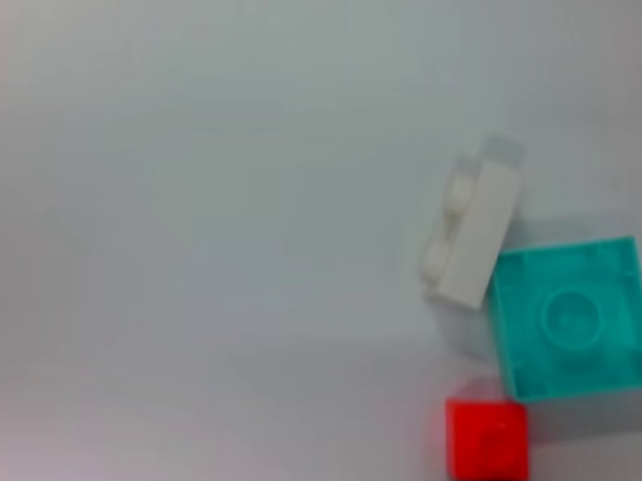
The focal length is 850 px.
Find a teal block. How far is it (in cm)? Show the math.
Pixel: (572, 318)
Opposite edges: (560, 244), (582, 397)
Size in the image = sqrt((582 - 560)**2 + (397 - 244)**2) = 155 px
Actual size ~ 3.2 cm
Depth = focal length * actual size / size in the image = 850 * 3.2 / 155 = 17.5 cm
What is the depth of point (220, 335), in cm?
19.2
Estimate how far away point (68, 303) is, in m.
0.194
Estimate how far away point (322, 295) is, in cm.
19.4
